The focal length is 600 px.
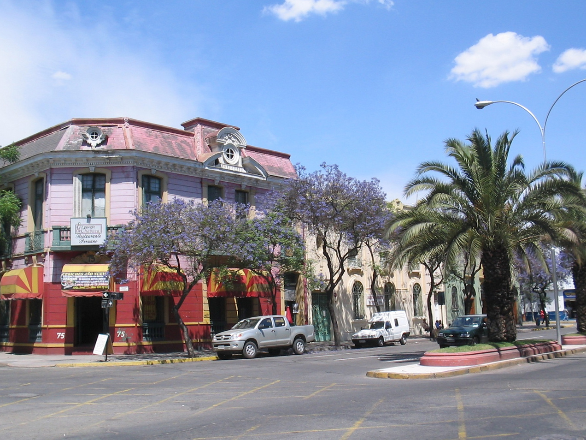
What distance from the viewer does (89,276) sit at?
25.5 m

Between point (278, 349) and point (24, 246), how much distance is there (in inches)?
511

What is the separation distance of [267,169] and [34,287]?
13.9 metres

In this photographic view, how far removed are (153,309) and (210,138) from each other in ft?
30.9

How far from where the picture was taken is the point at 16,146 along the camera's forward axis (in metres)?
30.7

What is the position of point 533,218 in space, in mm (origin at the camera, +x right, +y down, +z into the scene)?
(7778, -54, 19427)

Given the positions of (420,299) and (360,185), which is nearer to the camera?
(360,185)

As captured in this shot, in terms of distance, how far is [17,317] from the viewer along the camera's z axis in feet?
91.2

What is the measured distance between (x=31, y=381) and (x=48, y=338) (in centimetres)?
1062

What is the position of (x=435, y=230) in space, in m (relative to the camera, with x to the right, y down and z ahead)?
(4.70, 0.34, 19.80)

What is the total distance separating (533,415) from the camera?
9.53 metres

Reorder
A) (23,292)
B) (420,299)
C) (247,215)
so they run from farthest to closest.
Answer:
(420,299)
(247,215)
(23,292)

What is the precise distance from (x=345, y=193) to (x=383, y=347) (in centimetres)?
852

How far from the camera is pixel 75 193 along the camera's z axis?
88.4 ft

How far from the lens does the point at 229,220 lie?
1008 inches

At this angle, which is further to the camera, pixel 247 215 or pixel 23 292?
pixel 247 215

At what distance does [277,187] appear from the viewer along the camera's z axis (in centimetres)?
3362

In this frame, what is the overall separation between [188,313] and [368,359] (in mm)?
10285

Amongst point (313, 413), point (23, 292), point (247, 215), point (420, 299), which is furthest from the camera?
point (420, 299)

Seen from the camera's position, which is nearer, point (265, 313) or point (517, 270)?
point (517, 270)

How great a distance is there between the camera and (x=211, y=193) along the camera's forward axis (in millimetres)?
30825

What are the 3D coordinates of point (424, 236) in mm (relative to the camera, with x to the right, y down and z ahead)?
(4329, 539, 19770)

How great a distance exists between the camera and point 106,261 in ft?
87.8
